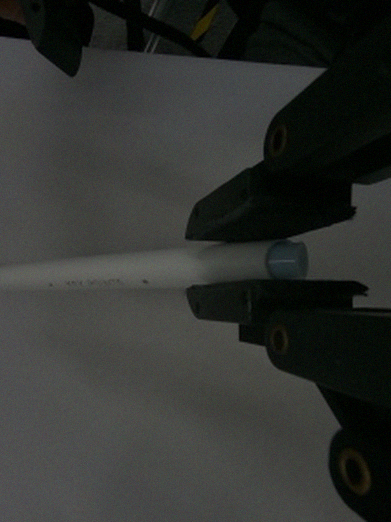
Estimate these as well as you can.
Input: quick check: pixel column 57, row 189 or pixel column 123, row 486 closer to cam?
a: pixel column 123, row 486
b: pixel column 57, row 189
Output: a
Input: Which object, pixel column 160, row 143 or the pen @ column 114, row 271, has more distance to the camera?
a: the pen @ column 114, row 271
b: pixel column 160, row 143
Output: b
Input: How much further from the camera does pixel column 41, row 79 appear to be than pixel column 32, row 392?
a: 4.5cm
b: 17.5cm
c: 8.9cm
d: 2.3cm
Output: c
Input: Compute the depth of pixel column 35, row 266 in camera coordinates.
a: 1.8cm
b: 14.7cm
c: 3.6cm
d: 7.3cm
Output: b
